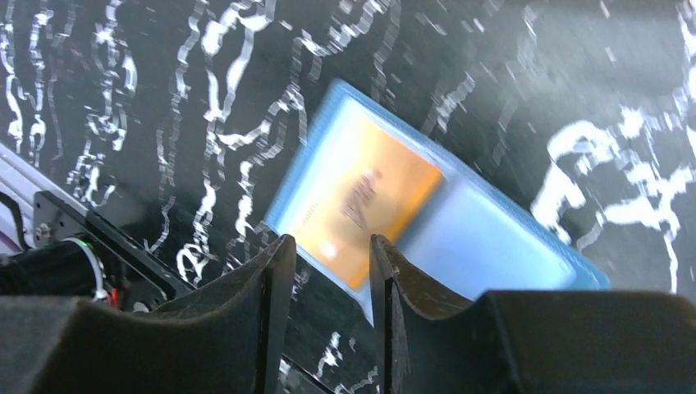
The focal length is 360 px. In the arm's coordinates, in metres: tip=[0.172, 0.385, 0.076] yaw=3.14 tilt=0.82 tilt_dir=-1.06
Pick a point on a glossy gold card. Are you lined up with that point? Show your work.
Glossy gold card: at (375, 180)
Spot straight below the gripper: (374, 218)
Offset right in the picture ≈ 0.001 m
Offset up in the picture ≈ 0.021 m
Picture right, in the arm's axes = (cos(yaw), sin(yaw)) = (cos(3.14), sin(3.14)) = (-1.000, 0.002)
Picture up, in the arm's axes = (-sin(yaw), cos(yaw)) = (-0.002, -1.000)
Move = offset right * picture right + offset up * picture up = 0.001 * (-1.000, 0.002) + 0.021 * (-0.002, -1.000) = (-0.001, -0.021) m
Goal = tip + move = (0.172, 0.385) + (-0.001, -0.021) = (0.171, 0.364) m
Distance to move = sqrt((-0.001)^2 + (-0.021)^2) = 0.021 m
Lined up (within 0.02 m)? 0.021 >= 0.02, so no
